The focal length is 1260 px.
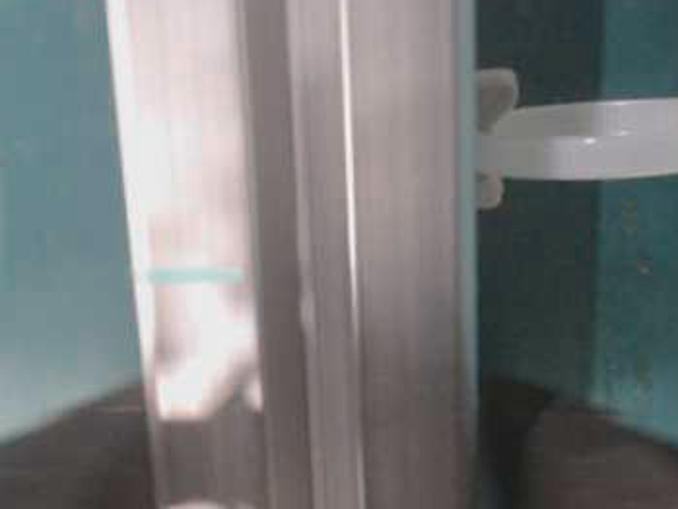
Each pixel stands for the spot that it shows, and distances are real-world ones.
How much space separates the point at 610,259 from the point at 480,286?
0.017m

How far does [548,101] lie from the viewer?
0.156 metres

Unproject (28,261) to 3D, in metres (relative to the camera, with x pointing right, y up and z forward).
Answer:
(-0.040, -0.001, 0.163)

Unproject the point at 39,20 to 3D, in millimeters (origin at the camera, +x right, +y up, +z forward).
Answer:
(-36, 28, 154)

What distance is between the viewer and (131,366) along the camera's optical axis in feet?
0.550

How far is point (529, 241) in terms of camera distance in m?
0.161

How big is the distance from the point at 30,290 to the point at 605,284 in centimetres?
7.4

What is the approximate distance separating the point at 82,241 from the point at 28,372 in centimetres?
2.0

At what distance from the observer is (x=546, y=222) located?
0.160m

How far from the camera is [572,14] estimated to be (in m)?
0.153

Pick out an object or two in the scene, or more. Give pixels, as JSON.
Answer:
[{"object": "rail", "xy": [309, 245]}]

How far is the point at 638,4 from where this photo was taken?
0.152 m

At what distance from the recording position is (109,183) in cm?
16.0

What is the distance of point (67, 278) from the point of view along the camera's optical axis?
0.538 feet
